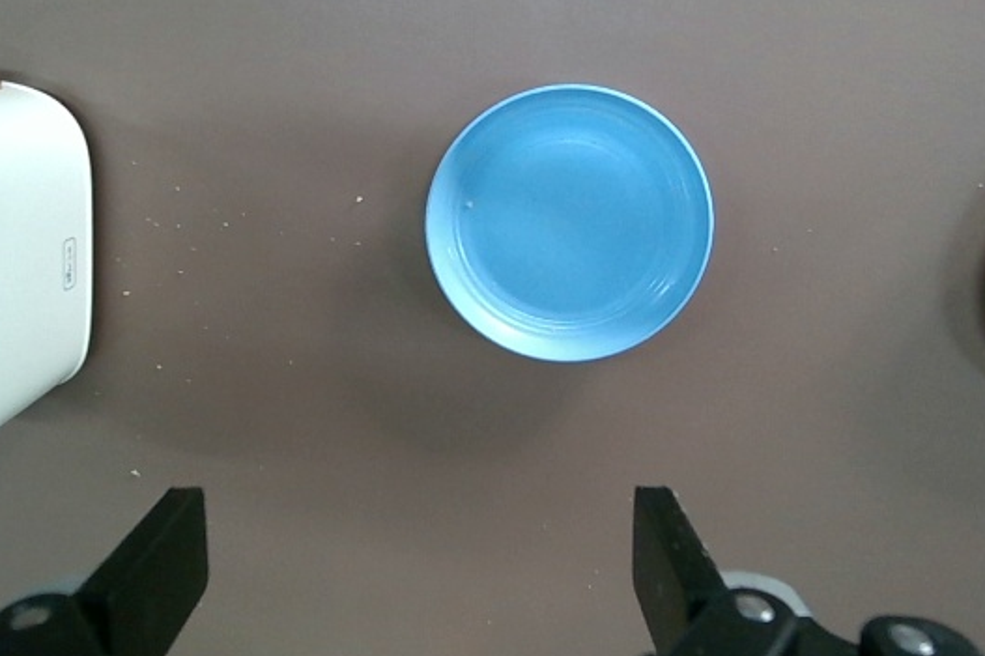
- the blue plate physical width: 0.197m
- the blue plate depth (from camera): 0.520m
